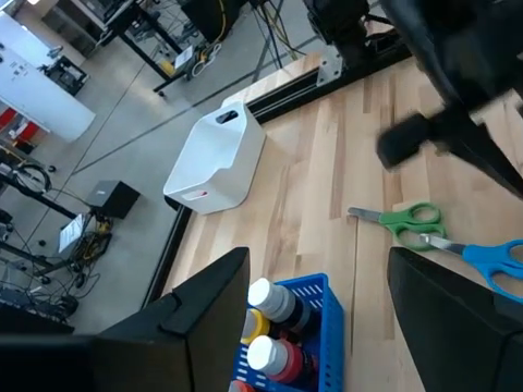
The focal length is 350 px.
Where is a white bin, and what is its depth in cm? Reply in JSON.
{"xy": [209, 183], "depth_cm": 56.2}
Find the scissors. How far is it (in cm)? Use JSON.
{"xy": [489, 259], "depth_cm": 31.1}
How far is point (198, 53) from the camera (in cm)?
445.6
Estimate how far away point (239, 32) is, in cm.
431.7
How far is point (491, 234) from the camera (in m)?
0.330
